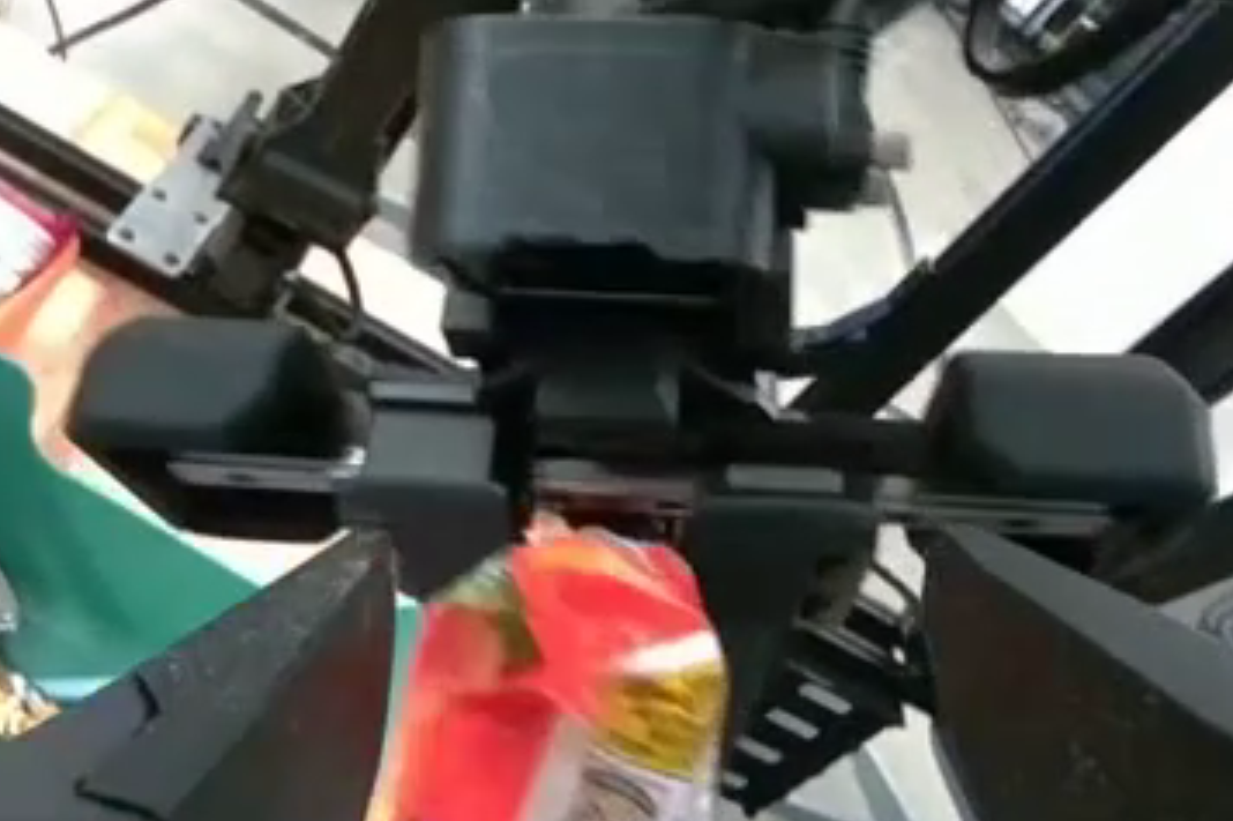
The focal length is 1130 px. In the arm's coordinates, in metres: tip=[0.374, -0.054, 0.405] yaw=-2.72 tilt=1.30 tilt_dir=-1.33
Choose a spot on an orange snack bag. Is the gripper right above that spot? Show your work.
Orange snack bag: pixel (566, 659)
Where the gripper would land: (543, 691)
Gap right in the picture ≈ 0.002 m
Gap up in the picture ≈ 0.004 m
Picture right, in the arm's axes = (cos(yaw), sin(yaw)) = (cos(-2.72), sin(-2.72)) = (-0.912, -0.409)
Picture up, in the arm's axes = (-sin(yaw), cos(yaw)) = (0.409, -0.912)
Move = gap right × picture right + gap up × picture up = 0.002 × (-0.912, -0.409) + 0.004 × (0.409, -0.912) = (0.000, -0.004) m
New position = tip + move = (0.374, -0.054) + (0.000, -0.004) = (0.374, -0.058) m
Distance to move = √(0.000² + (-0.004)²) = 0.004 m
Lined up (within 0.02 m)? 0.004 < 0.02, so yes
